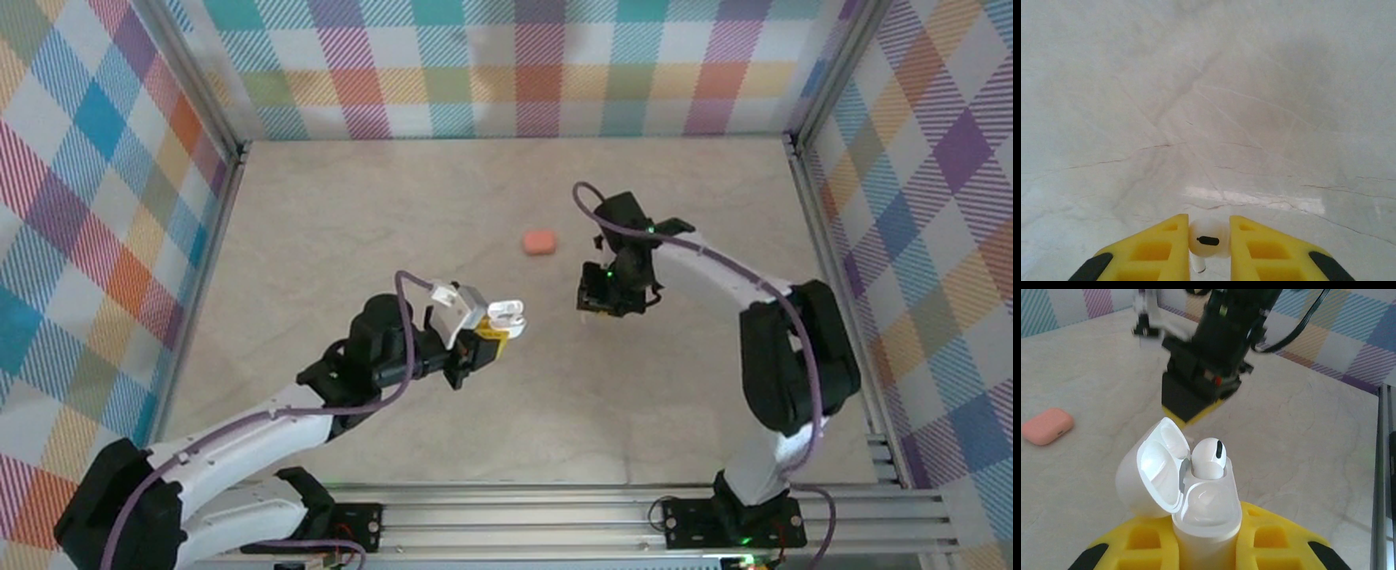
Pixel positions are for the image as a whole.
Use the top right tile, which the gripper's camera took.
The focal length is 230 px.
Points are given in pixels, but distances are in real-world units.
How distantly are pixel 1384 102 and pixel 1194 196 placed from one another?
12.2cm

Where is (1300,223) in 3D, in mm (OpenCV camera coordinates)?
(59, 51, 142)

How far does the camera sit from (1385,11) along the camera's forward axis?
9.9 centimetres

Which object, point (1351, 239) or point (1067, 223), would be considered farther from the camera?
point (1067, 223)

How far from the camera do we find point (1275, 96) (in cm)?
12.4

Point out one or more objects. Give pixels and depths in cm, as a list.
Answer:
- white earbud (1208,239): 9.0 cm

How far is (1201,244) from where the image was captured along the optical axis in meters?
0.09

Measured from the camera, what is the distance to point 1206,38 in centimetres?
12.7

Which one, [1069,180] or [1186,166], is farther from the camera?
[1069,180]

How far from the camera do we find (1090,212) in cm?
20.7

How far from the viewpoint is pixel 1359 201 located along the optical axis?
0.13 meters

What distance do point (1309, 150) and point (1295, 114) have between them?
2.2 cm

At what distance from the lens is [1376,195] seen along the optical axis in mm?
122

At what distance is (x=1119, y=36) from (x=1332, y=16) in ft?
0.40

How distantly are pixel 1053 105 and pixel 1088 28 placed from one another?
71 millimetres

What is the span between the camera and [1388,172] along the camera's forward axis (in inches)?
4.61

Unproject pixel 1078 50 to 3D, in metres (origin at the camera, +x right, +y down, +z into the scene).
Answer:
(-0.088, -0.063, 0.158)

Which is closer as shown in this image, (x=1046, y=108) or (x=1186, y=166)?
(x=1186, y=166)
